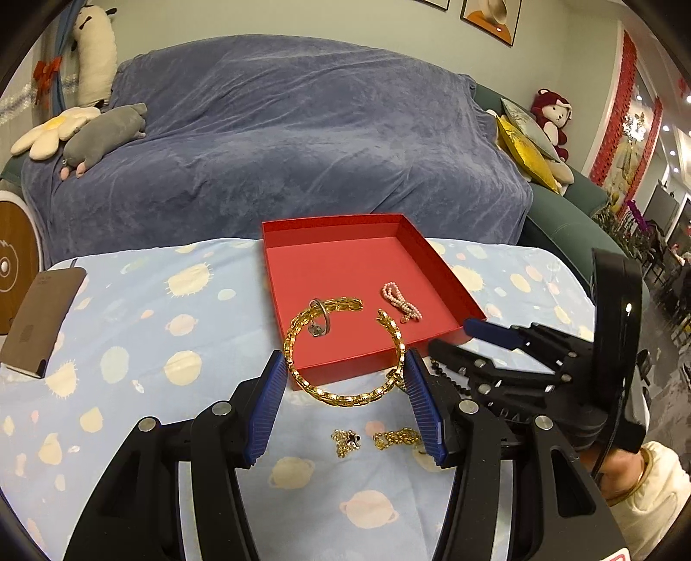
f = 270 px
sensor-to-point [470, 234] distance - 100 cm.
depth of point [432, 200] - 90 cm.
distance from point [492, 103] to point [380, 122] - 96 cm.
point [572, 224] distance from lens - 86 cm.
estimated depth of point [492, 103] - 124 cm.
